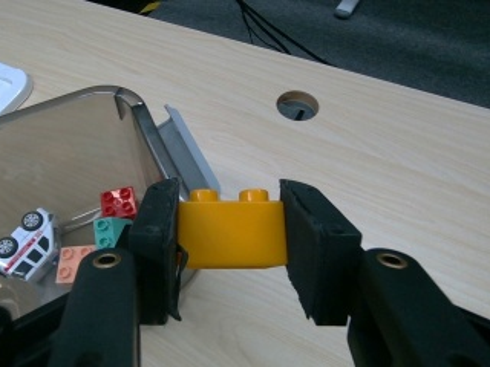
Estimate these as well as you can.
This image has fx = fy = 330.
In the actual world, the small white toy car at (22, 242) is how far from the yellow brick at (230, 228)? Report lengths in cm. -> 24.1 cm
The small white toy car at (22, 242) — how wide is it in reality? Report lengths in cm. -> 3.8 cm
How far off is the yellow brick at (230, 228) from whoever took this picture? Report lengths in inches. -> 3.7 in
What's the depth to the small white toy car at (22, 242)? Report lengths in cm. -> 27.3 cm
